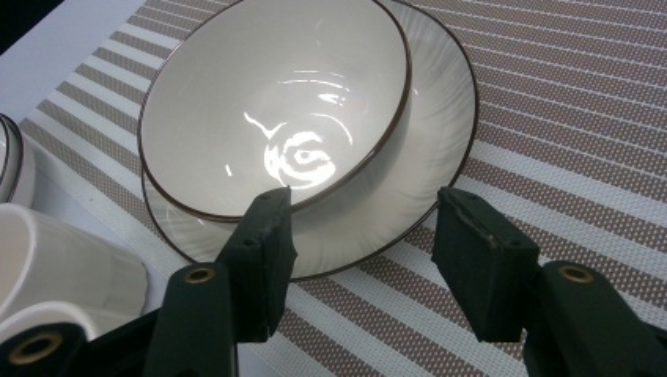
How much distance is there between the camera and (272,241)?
78 mm

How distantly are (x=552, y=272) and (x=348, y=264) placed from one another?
3.16 inches

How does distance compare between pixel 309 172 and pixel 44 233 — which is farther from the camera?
pixel 309 172

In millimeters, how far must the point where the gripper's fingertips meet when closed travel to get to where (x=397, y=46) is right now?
69

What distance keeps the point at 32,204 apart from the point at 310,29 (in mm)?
240

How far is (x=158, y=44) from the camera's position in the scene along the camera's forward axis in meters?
0.299

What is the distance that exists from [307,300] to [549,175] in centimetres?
13.3

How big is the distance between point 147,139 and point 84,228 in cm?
13.0

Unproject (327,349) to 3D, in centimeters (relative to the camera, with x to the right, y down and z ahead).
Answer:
(-0.2, 7.3, 15.4)

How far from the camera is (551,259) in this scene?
14.8 cm

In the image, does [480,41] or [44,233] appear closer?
[44,233]

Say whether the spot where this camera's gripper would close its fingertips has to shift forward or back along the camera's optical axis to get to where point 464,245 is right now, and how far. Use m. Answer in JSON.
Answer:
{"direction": "back", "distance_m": 0.030}

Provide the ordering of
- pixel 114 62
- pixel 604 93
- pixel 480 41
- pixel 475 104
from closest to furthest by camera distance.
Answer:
pixel 475 104
pixel 604 93
pixel 480 41
pixel 114 62

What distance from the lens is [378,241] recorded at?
0.147 meters

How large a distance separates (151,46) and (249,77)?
0.180m

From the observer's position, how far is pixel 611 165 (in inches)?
6.29

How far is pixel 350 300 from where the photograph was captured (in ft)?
0.530

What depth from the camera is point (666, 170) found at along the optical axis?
0.153m

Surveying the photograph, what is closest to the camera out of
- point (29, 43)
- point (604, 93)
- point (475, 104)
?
point (475, 104)

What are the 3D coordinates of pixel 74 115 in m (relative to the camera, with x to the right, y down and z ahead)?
(-0.215, -0.062, 0.283)

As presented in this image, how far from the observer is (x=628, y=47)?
0.606ft

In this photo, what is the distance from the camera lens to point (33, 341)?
55 millimetres

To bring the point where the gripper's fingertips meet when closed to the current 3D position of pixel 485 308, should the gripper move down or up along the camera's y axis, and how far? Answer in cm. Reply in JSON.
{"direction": "down", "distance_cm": 1.7}

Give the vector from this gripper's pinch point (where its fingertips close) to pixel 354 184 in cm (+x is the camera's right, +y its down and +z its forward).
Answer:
(-0.2, -1.0, 0.0)

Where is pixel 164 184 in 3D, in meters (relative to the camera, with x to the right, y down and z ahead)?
(-0.064, -0.002, 0.130)

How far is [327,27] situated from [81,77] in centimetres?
26.8
